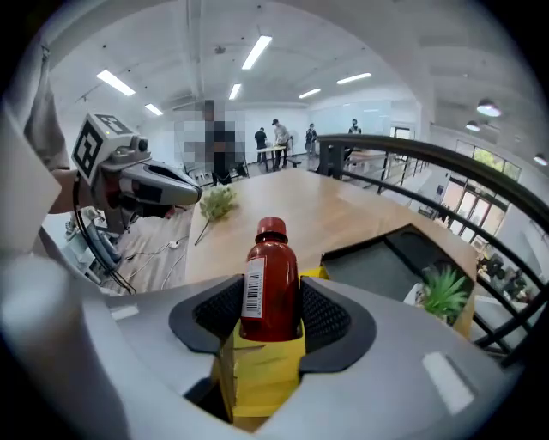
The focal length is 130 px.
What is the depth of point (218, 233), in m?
0.424
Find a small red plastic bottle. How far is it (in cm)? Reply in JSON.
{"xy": [271, 278], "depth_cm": 8.8}
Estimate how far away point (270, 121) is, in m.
5.310
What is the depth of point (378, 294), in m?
0.143
